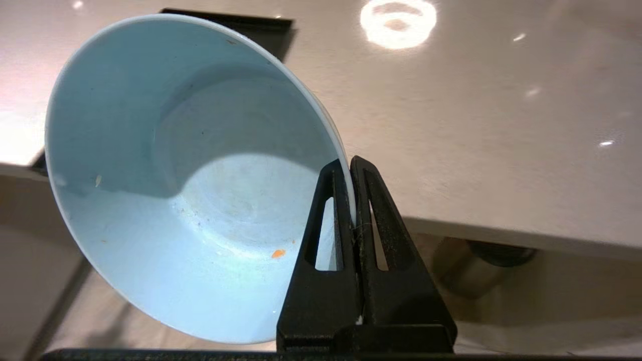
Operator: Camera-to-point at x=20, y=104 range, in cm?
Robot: about 46.0cm
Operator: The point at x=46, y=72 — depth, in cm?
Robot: about 50.0cm
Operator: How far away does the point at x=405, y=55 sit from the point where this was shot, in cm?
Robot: about 50.7cm
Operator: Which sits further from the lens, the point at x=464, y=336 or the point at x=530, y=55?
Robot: the point at x=464, y=336
